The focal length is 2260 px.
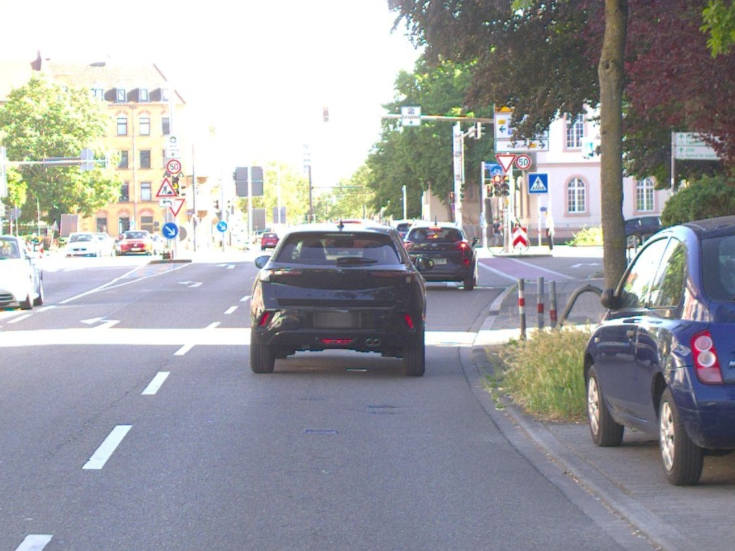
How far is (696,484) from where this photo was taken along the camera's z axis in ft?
42.3

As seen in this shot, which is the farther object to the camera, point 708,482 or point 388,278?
point 388,278

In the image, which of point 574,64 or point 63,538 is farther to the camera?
point 574,64

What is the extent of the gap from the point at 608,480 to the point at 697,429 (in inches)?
42.8

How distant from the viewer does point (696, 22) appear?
2703 centimetres

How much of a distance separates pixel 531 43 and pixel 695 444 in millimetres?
38964

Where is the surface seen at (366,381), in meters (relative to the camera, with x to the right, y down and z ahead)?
(-0.01, 1.03, 22.20)

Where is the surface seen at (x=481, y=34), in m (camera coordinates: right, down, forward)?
(2.51, -5.27, 49.85)

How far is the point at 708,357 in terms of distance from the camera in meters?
12.7

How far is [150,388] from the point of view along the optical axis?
20.3m

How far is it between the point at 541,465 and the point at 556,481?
876 millimetres

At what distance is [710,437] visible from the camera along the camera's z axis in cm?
1262

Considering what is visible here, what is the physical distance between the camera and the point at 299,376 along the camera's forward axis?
884 inches

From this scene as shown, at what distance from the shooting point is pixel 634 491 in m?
13.2

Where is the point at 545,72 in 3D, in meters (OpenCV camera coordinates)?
(4.04, -4.60, 51.58)

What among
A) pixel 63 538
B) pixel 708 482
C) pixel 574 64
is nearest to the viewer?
pixel 63 538

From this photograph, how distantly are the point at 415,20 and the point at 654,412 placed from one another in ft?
121

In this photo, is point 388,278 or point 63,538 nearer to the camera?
point 63,538

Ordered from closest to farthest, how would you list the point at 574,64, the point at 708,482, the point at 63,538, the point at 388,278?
the point at 63,538 → the point at 708,482 → the point at 388,278 → the point at 574,64

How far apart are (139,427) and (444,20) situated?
3424 centimetres

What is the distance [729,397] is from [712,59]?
566 inches

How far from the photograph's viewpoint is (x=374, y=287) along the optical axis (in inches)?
863

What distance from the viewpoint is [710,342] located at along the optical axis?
500 inches
